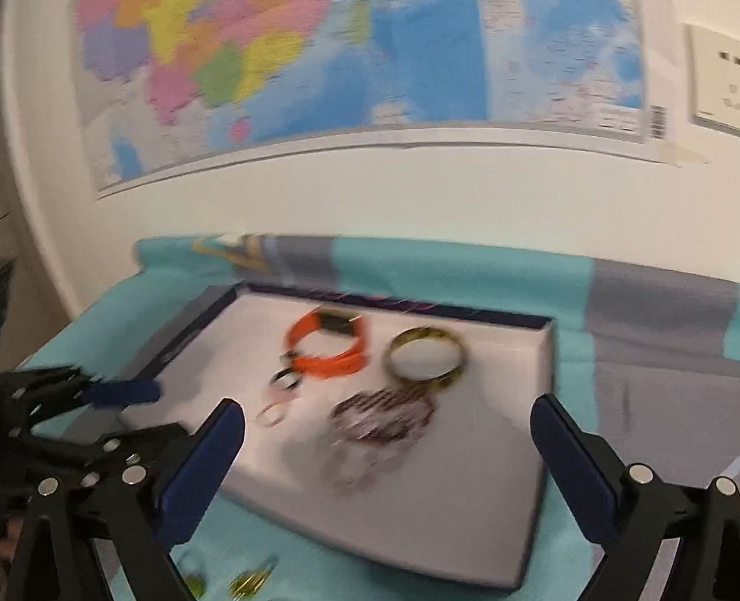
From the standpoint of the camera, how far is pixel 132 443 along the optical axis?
0.450ft

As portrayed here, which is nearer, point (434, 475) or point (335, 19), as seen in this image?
point (434, 475)

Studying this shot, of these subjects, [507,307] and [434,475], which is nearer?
[434,475]

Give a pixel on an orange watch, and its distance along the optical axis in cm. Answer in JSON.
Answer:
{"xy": [328, 345], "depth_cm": 28.6}

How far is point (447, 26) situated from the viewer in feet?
0.713

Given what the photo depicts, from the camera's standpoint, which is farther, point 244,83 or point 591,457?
point 244,83

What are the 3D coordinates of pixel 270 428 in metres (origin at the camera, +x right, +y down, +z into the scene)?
(-0.068, 0.087, 0.223)

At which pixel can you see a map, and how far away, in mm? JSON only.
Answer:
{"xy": [325, 32], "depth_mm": 255}

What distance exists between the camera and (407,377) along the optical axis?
0.230 metres

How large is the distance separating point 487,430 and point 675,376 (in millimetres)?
157

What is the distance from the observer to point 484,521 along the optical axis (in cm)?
14.9

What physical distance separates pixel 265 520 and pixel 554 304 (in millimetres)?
282

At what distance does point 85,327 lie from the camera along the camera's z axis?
0.388 meters

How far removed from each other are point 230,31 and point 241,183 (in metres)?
0.189

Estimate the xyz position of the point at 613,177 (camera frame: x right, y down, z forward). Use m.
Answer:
(0.199, -0.103, 0.226)

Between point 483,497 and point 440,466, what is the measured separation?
3.2cm

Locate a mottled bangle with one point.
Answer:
(426, 359)

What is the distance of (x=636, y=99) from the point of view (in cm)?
18.2

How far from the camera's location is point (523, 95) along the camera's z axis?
0.227 metres

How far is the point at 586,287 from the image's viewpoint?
0.870 feet
